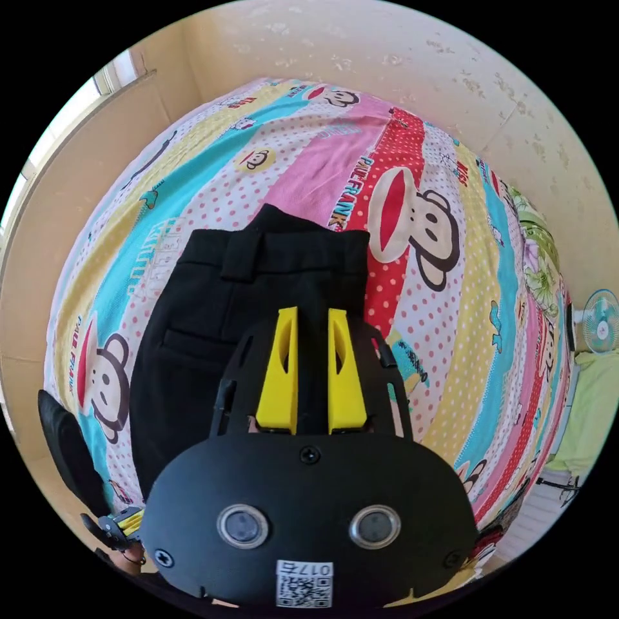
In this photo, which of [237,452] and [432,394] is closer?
[237,452]

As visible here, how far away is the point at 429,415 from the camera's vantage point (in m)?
0.169

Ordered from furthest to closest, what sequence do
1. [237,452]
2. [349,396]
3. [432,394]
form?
[432,394] > [349,396] > [237,452]

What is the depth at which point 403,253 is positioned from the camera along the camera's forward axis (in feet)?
0.637

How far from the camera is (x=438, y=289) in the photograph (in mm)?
191

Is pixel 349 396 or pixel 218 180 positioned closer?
pixel 349 396

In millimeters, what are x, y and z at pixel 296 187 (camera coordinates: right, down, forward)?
(-17, -168, 198)

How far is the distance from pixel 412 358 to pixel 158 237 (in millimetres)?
349

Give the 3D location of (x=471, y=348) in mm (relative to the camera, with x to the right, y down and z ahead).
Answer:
(217, 42, 184)

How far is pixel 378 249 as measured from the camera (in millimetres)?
192

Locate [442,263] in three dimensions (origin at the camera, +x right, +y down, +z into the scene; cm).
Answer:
(17.7, -7.3, 19.8)

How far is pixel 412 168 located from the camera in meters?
0.215

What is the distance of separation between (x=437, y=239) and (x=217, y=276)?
0.278m

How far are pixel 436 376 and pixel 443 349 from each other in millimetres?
34

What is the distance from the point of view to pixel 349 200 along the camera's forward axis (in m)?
0.200

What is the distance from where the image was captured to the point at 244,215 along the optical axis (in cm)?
18.8

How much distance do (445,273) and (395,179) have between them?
16.0 cm

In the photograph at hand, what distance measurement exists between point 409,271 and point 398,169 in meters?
0.189

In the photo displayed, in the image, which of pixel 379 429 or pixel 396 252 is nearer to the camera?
pixel 379 429

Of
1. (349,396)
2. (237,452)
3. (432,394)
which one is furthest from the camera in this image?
(432,394)

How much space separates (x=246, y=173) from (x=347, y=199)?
149mm

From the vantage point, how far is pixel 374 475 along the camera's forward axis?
0.127 feet

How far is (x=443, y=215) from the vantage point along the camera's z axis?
21.0 cm
